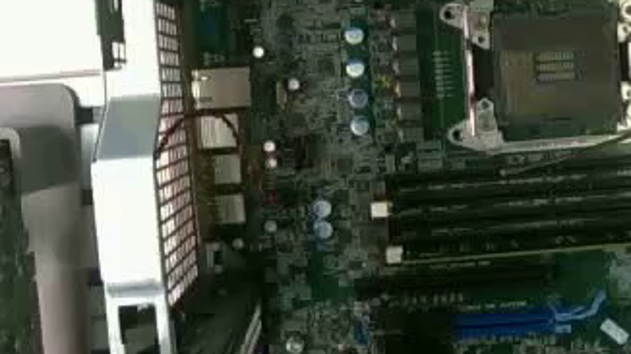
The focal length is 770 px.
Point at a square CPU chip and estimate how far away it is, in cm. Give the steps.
Location: (556, 53)
Edge pixels: (552, 0), (560, 135)
Apparent size = √((560 - 552)² + (135 - 0)²) = 135 px
Physical size ≈ 6.3 cm
Distance from the camera = focal length × physical size / apparent size = 770 × 6.3 / 135 = 35.9 cm
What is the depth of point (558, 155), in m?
0.353
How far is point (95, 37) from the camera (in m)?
0.216
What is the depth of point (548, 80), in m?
0.351
